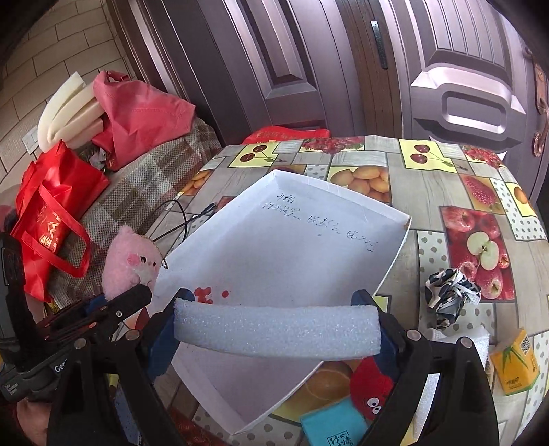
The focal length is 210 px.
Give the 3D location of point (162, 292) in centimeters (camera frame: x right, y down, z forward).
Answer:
(-17.5, 9.5, 29.5)

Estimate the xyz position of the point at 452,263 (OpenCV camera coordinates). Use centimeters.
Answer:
(23.2, 4.0, 19.6)

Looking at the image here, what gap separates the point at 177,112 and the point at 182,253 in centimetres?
45.4

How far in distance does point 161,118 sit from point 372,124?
2.004 ft

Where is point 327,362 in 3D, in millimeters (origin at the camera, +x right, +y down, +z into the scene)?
(56, 132, 180)

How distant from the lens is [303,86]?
618 mm

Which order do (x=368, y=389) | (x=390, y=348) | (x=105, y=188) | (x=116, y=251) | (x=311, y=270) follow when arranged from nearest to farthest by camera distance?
(x=390, y=348) → (x=368, y=389) → (x=116, y=251) → (x=311, y=270) → (x=105, y=188)

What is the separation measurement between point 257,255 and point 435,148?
45.6 cm

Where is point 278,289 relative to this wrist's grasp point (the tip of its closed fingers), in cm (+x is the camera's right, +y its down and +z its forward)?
(0.7, 3.4, 12.5)

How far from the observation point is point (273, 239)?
311 mm

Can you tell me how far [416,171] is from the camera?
326 mm

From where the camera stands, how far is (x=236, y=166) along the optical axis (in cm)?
50.7

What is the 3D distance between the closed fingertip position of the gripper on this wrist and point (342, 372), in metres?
0.13

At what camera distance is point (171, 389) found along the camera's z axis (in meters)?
0.19

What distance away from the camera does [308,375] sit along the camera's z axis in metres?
0.14

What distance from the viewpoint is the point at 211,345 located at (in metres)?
0.08

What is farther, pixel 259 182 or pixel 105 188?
pixel 105 188

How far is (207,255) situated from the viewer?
0.33 meters

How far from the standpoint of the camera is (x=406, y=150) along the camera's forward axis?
372 millimetres

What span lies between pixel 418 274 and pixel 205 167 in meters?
0.56

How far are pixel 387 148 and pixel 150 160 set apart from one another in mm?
609

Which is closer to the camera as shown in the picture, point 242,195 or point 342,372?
point 342,372

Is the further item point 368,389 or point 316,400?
point 316,400

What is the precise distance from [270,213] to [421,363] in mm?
318

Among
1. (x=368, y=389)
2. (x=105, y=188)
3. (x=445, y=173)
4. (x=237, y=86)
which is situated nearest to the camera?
(x=368, y=389)

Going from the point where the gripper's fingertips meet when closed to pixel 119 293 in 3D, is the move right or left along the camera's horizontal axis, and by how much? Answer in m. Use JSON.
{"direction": "left", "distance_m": 0.126}

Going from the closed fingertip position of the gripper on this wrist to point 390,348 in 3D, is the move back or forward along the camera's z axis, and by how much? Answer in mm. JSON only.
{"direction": "back", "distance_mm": 63}
